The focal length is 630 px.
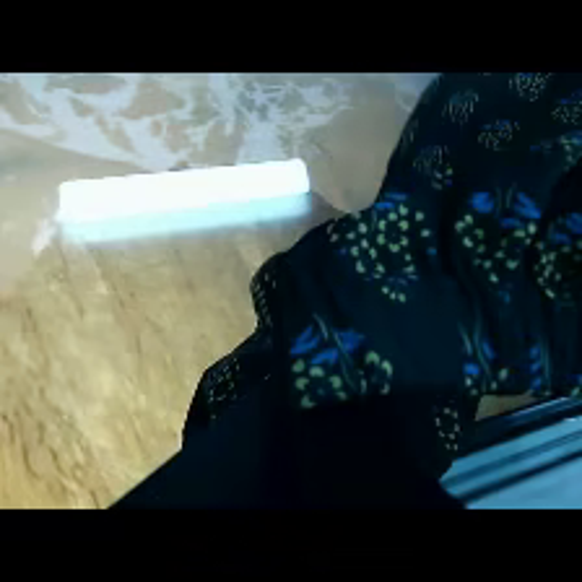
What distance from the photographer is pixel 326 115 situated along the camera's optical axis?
616 millimetres

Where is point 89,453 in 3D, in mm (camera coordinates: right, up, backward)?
(-139, -117, -479)

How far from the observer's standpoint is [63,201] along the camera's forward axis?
51.0cm

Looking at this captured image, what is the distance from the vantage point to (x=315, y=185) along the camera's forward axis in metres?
0.598

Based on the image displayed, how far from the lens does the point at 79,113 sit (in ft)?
1.738

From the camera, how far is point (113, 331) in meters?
0.503

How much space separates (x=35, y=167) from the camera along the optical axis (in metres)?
0.509

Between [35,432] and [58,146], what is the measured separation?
0.763 ft

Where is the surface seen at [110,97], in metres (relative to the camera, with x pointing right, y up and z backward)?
(-0.140, 0.177, -0.541)

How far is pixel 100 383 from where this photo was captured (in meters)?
0.491

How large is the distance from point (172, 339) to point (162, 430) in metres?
0.075

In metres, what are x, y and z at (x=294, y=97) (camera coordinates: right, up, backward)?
(0.023, 0.198, -0.607)

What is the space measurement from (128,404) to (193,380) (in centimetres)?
5.6

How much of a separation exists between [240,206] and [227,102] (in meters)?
0.101

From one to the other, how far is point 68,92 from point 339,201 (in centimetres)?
26.1

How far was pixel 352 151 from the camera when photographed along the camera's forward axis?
62.0cm

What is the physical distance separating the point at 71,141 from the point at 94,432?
0.241m

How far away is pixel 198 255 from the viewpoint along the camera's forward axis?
54.3 cm
